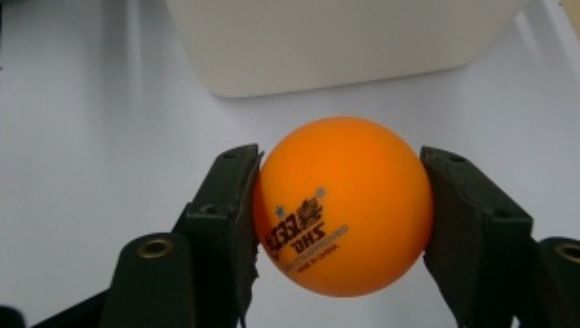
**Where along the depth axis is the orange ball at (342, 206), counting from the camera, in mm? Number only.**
79

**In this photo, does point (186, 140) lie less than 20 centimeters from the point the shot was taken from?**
no

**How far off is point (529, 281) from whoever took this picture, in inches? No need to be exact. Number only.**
3

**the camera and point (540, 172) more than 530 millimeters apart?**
no

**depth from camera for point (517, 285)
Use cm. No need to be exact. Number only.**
7

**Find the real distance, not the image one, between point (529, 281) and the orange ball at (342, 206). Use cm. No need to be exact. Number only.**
3

